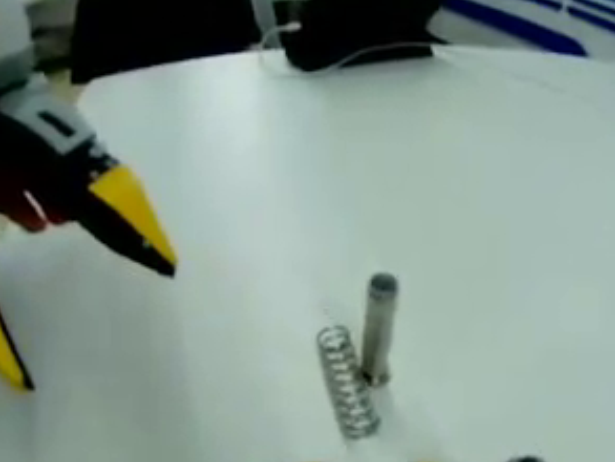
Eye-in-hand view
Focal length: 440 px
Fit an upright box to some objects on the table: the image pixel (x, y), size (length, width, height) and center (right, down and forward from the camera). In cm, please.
1. small metal cylinder: [383, 290], [1.2, 0.9, 5.9], [2.8, 4.3, 17.3] cm

